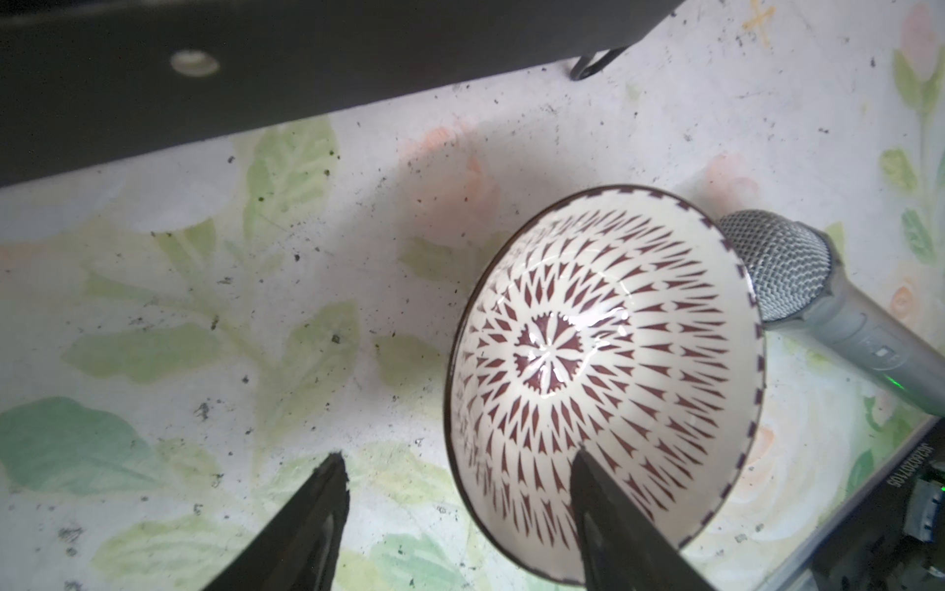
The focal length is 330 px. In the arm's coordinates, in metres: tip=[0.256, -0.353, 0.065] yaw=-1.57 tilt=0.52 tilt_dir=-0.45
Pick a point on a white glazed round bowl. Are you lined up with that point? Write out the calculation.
White glazed round bowl: at (608, 347)
Going straight down, the gripper lands at: (458, 476)
Error right in the image ≈ 0.078 m
Error up in the image ≈ 0.024 m
Image right, in the arm's axes = (cos(yaw), sin(yaw)) = (cos(-1.57), sin(-1.57)) = (0.001, -1.000)
Image up, in the arm's axes = (-sin(yaw), cos(yaw)) = (1.000, 0.001)
Move = error right × image right + error up × image up = 0.078 × (0.001, -1.000) + 0.024 × (1.000, 0.001) = (0.024, -0.078) m
Target = tip + move = (0.256, -0.353) + (0.024, -0.078) = (0.280, -0.431) m
Length of the move = √(0.024² + (-0.078)²) = 0.082 m
Lined up (within 0.02 m)? 0.082 ≥ 0.02, so no
